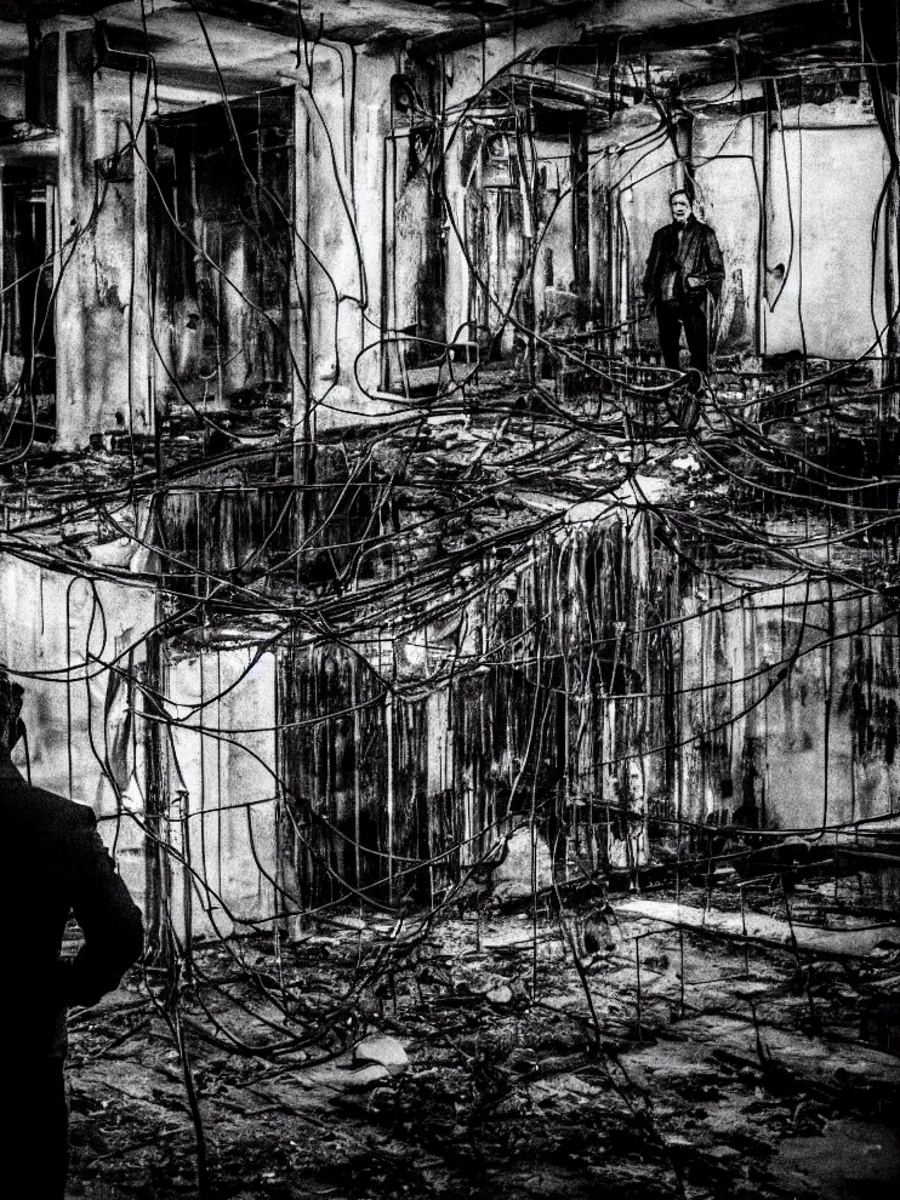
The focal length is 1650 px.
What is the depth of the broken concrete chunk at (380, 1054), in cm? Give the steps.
Opposite edges: (357, 1044), (408, 1063)
True size: about 24.7 cm
Size in pixels = sqrt((408 - 357)^2 + (1063 - 1044)^2) = 54 px
Depth = focal length * true size / size in pixels = 1650 * 24.7 / 54 = 754.7 cm
